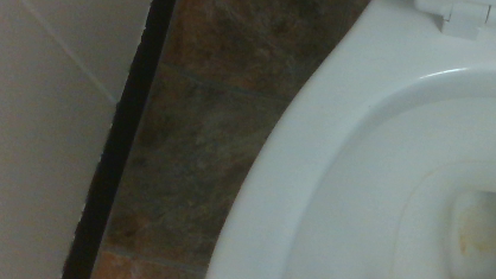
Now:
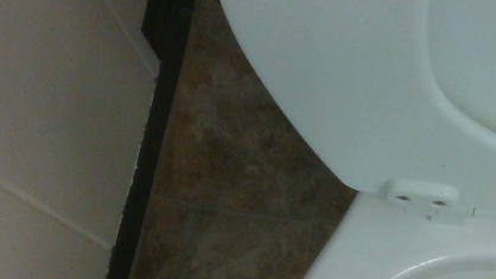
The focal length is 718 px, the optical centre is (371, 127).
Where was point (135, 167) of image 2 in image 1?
[144, 28]
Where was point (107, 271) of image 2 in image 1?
[110, 126]
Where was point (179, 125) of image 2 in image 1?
[191, 1]
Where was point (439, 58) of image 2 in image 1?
out of view
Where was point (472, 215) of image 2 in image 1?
[486, 20]
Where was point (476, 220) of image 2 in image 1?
[489, 34]
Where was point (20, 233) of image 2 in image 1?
[22, 45]
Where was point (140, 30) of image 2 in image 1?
out of view
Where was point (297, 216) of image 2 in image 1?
hidden
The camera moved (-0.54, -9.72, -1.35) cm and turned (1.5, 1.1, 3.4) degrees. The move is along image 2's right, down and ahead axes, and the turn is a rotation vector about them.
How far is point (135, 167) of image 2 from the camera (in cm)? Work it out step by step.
Match in image 1: (144, 28)
Lens distortion: small
Corrected for the turn = (144, 28) rotated by (-1.5, -1.1, -3.4) degrees = (125, 61)
Parallax in y = 61 - 167 = -106 px
Pixels from centre = 61 - 127 = -66 px
Depth = (focal length · move down - pixels from centre · move ahead) / parallax = (718 · (-9.72) - (-66) · (-1.35)) / (-106) = (-6978.96 - 89.1) / (-106) = -7068.06 / (-106) = 66.7 cm
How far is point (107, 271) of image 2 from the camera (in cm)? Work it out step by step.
Match in image 1: (110, 126)
Lens distortion: small
Corrected for the turn = (110, 126) rotated by (-1.5, -1.1, -3.4) degrees = (95, 161)
Parallax in y = 161 - 271 = -110 px
Pixels from centre = 161 - 127 = 34 px
Depth = (focal length · move down - pixels from centre · move ahead) / parallax = (718 · (-9.72) - 34 · (-1.35)) / (-110) = (-6978.96 - (-45.9)) / (-110) = -6933.06 / (-110) = 63.0 cm
